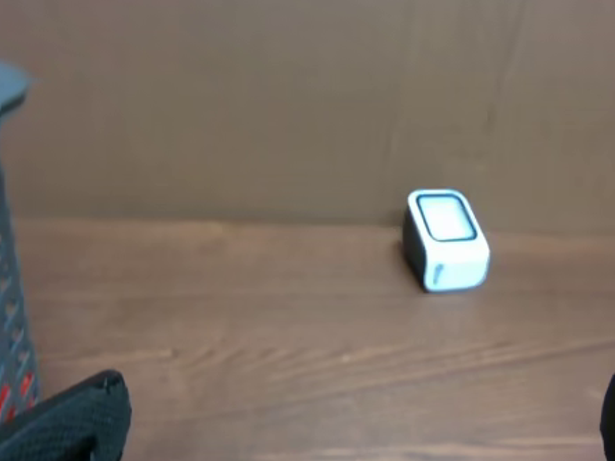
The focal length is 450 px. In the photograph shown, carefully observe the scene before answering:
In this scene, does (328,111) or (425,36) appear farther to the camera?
(328,111)

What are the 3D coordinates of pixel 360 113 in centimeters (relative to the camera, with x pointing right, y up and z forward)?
(7.4, 16.3, 62.7)

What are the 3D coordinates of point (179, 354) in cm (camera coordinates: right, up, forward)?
(-12.8, -12.6, 47.2)

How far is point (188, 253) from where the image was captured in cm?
62.2

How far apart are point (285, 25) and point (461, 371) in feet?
1.510

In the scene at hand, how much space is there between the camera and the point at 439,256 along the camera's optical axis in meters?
0.553

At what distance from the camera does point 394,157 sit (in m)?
0.662

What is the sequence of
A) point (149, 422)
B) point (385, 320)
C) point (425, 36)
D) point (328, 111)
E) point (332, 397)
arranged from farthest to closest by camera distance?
point (328, 111)
point (425, 36)
point (385, 320)
point (332, 397)
point (149, 422)

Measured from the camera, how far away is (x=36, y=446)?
0.074m

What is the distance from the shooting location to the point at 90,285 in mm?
557

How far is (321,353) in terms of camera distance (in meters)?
0.482

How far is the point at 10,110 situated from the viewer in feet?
0.825

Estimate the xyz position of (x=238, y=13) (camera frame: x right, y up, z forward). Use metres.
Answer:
(-0.083, 0.264, 0.562)

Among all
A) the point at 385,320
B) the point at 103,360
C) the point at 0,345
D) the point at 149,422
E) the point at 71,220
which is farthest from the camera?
the point at 71,220

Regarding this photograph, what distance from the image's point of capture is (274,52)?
0.585 m

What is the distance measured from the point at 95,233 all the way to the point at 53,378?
0.250 m

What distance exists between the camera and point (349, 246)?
2.159ft

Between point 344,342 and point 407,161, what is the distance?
30.2 cm

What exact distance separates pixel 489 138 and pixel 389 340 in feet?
1.150

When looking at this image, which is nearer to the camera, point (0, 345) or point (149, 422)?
point (0, 345)

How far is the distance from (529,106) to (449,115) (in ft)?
0.395

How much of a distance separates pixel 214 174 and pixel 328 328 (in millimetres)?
294

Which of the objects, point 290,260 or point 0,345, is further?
point 290,260
